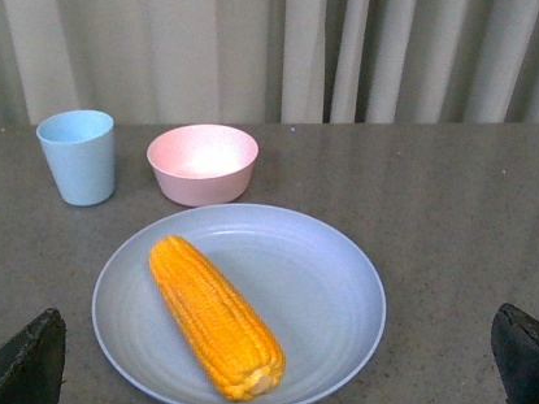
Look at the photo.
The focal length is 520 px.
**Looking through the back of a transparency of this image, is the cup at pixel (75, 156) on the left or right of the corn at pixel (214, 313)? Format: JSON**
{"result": "right"}

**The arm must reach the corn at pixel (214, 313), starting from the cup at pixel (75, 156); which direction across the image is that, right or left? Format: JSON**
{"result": "right"}

